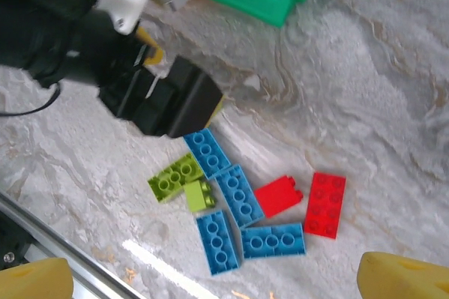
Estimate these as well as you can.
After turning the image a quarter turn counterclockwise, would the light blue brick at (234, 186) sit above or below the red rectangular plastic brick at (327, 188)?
below

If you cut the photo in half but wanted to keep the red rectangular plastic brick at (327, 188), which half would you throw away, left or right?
left

